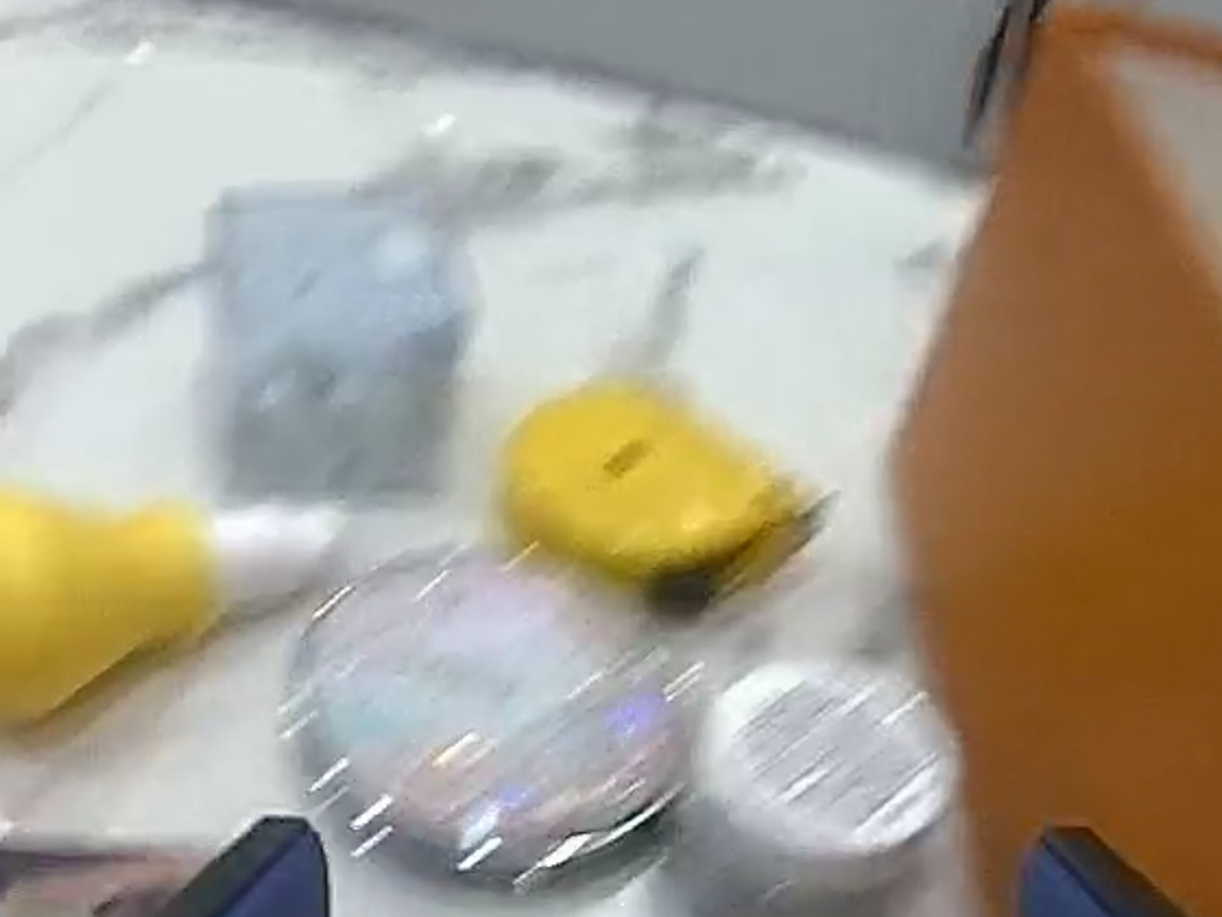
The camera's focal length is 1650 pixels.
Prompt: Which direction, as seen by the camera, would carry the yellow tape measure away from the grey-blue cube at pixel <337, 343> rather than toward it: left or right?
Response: Right

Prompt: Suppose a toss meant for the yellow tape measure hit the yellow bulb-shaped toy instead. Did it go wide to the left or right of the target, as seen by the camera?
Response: Left

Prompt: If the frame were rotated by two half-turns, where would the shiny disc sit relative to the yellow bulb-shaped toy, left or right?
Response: Right

